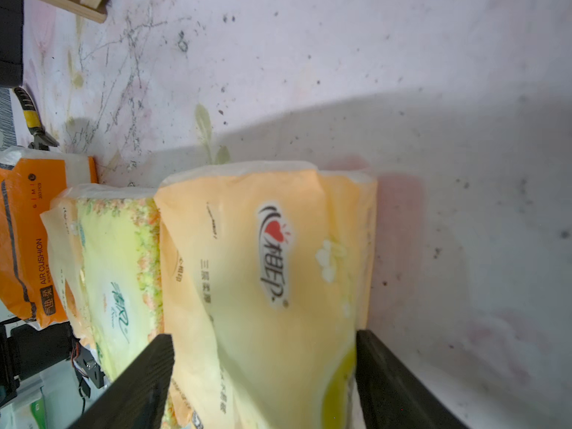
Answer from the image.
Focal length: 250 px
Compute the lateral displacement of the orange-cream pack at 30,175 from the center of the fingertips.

Left: 20.9 centimetres.

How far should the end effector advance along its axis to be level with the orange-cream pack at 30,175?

14.6 centimetres.

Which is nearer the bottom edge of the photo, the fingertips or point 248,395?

Point 248,395.

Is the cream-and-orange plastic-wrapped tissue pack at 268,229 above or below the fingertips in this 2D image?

Above.

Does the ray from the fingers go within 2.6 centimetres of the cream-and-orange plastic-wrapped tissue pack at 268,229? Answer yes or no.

No.

